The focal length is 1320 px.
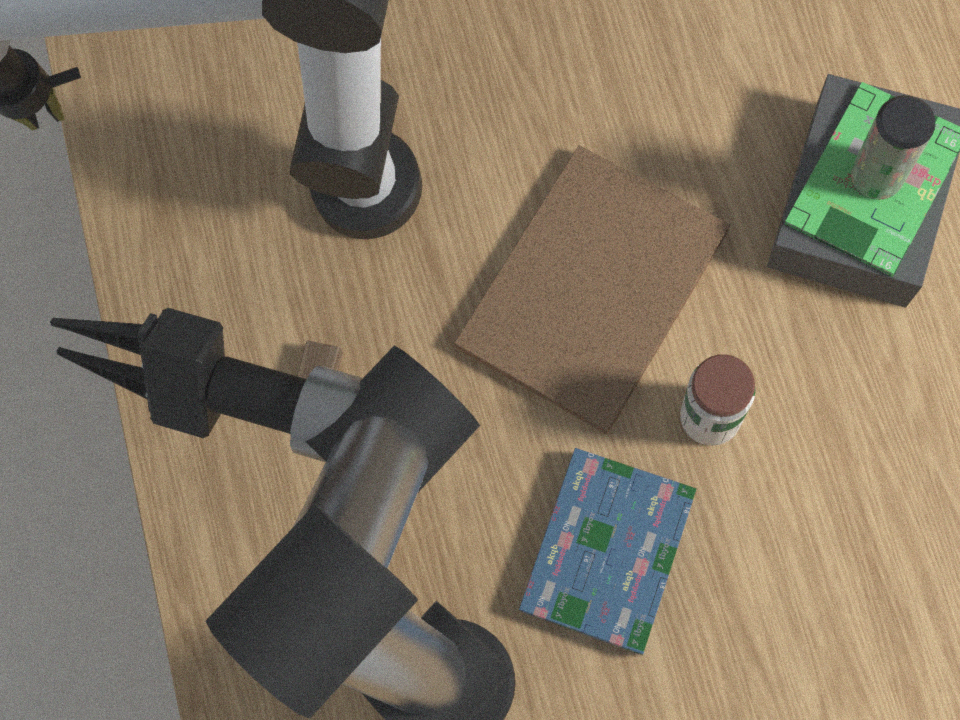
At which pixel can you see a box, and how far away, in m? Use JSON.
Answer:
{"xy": [608, 551], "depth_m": 1.313}

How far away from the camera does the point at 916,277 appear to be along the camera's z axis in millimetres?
1312

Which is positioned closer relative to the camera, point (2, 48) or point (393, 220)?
point (2, 48)

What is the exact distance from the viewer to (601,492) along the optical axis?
132.9 cm

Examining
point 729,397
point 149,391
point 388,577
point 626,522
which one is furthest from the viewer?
point 626,522

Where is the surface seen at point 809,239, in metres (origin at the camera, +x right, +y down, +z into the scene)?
(0.332, -0.122, 1.331)

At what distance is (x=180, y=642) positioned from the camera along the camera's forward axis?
135.4 centimetres

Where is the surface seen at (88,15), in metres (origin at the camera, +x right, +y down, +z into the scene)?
(-0.322, -0.283, 1.084)

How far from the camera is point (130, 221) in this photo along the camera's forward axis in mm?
1478

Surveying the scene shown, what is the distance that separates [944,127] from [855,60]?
15.9 cm

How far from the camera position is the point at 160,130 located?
150.4 centimetres

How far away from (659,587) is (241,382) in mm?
505

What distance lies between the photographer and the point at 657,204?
1407 millimetres

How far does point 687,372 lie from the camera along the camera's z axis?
4.530 ft

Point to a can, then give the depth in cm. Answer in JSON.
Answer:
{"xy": [892, 146], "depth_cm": 120.4}

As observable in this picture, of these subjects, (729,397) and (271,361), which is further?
(271,361)

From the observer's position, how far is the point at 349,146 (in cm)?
126.5

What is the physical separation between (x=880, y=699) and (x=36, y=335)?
5.467 ft

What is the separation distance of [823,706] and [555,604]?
27.8 cm
